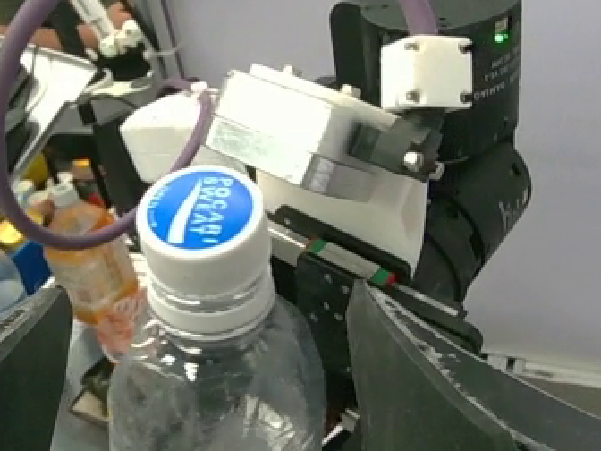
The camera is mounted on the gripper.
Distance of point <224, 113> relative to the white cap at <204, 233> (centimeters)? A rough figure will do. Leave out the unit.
5
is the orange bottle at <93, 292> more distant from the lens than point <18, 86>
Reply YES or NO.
YES
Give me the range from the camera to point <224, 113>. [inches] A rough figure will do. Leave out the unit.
7
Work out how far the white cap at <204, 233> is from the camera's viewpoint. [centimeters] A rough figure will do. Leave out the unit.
15
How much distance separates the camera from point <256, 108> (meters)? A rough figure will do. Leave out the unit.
0.18
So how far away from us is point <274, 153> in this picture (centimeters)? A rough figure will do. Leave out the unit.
18
